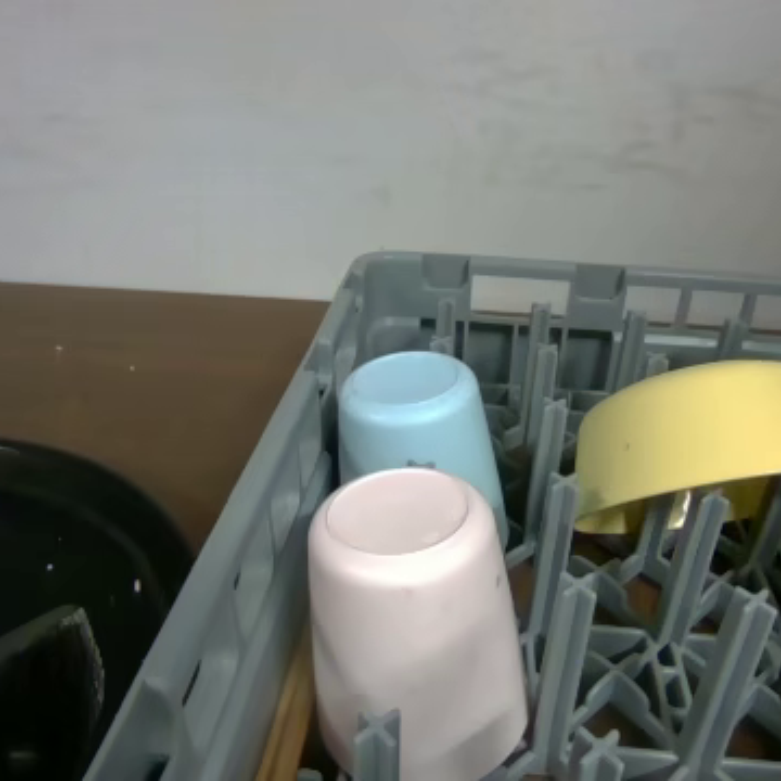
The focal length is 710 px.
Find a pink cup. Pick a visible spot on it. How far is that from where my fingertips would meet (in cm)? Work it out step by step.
Where the fingertips would meet: at (428, 646), depth ≈ 9.5 cm
Pink cup: at (417, 608), depth ≈ 19.2 cm
Ahead = object depth - fingertip depth = 19.2 - 9.5 = 9.7 cm
Right of the fingertips ≈ -0.3 cm
Down from the fingertips ≈ 2.5 cm
Total distance = √(ahead² + right² + down²) = √(9.7² + (-0.3)² + 2.5²) = 10.0 cm
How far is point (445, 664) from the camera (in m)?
0.200
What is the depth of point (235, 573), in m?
0.211
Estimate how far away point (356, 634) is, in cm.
19.8
